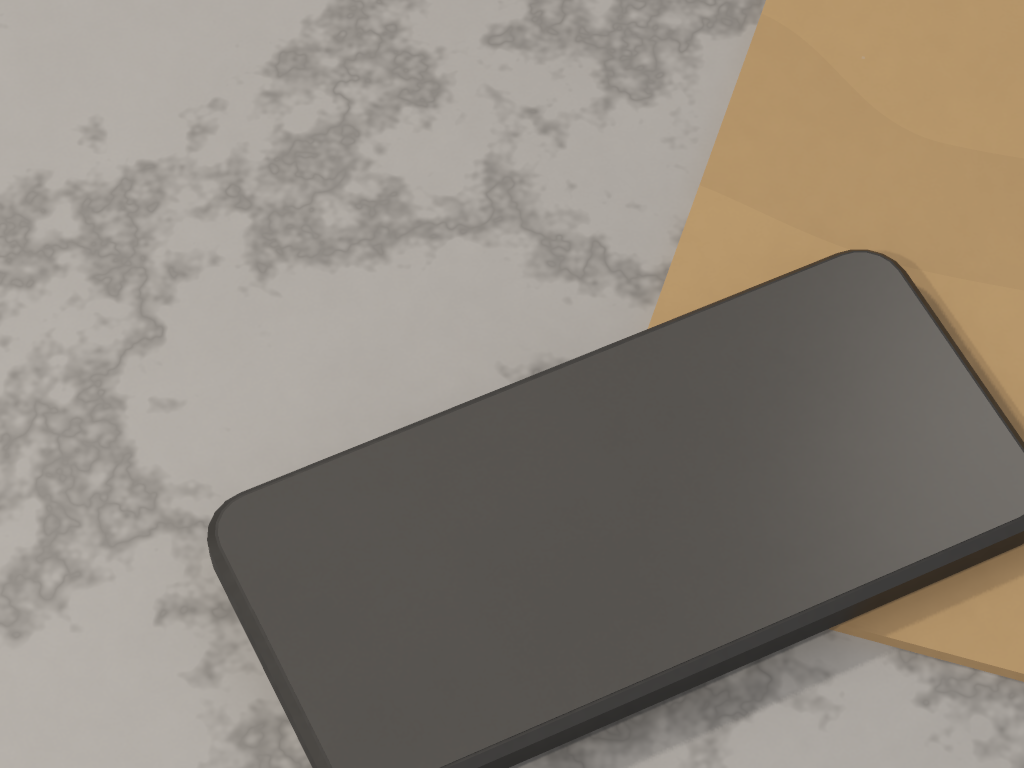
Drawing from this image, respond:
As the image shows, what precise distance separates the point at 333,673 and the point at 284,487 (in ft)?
0.128

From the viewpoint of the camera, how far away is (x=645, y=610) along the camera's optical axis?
529mm

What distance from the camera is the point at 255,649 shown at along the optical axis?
531 millimetres

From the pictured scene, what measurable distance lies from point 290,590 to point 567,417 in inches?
2.38

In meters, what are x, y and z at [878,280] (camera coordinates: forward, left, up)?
(0.569, -0.068, 0.019)

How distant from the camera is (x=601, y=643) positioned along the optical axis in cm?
52.6

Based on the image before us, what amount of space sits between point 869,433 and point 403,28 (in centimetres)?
13.7

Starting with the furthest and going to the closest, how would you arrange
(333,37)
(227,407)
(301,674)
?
(333,37) > (227,407) > (301,674)

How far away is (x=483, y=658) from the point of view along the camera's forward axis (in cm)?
52.4

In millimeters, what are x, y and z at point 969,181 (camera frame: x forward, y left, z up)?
(592, -89, 39)

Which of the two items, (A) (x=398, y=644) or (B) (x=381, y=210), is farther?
(B) (x=381, y=210)

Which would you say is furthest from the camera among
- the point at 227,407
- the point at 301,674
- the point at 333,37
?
the point at 333,37

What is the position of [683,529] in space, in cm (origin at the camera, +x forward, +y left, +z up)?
(53.8, -3.0, -2.6)

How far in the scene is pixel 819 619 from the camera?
0.530 meters

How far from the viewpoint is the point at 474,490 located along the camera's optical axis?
1.783 feet

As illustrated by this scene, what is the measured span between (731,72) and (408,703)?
16.1 centimetres

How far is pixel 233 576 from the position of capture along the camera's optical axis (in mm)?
534

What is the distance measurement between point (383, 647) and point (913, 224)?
0.456ft

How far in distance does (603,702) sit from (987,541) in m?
0.075

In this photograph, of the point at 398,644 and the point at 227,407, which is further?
the point at 227,407

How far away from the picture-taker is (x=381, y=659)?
0.524m

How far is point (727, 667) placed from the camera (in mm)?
528
